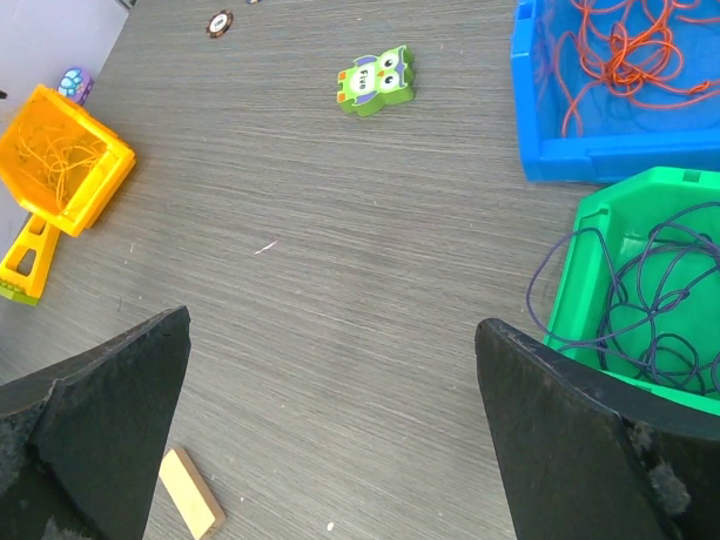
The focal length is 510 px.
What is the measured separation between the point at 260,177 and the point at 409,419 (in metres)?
0.28

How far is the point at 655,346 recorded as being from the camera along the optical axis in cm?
27.9

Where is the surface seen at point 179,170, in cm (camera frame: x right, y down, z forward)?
(-20.4, -11.2, 56.4)

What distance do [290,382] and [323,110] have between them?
262 millimetres

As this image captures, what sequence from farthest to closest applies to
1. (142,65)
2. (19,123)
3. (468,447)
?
(142,65), (19,123), (468,447)

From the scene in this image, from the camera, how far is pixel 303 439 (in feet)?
1.28

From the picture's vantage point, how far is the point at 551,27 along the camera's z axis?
338 millimetres

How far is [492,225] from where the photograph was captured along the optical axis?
382 millimetres

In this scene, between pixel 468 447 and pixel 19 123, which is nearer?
pixel 468 447

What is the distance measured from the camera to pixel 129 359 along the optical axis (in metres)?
0.11

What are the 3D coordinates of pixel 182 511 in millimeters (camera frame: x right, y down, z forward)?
(-143, 194, 401)

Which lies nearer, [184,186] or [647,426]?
[647,426]

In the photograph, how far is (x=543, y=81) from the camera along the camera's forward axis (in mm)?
319

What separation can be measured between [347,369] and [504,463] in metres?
0.28

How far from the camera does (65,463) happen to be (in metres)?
0.08

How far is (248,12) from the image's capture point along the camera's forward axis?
60.6 centimetres

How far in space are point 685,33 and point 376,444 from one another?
0.36 meters

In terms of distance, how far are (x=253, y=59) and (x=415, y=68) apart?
211mm

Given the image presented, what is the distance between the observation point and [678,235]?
30.7 centimetres

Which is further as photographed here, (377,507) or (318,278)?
(318,278)

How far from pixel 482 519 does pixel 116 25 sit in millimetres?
863

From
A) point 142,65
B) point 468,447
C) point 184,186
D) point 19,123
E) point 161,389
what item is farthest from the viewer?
point 142,65

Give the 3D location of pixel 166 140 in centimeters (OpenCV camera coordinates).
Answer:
(-23.1, -15.4, 59.3)
